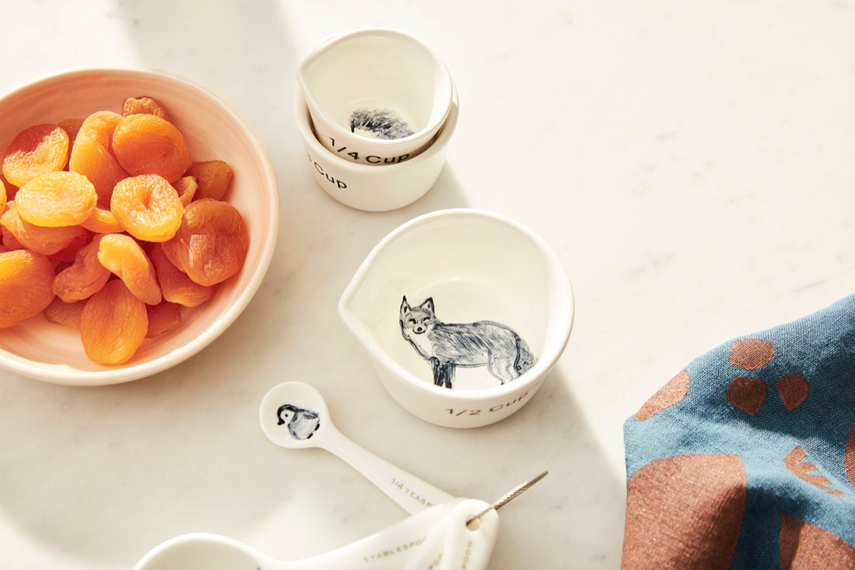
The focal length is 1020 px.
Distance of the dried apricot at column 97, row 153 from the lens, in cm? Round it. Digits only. 39
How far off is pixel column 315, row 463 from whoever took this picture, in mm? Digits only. 394
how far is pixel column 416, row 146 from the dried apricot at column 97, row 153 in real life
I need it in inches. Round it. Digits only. 5
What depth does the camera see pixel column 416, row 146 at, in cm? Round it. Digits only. 41
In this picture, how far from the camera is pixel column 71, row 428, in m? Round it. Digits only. 0.40
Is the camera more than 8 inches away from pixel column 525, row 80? yes
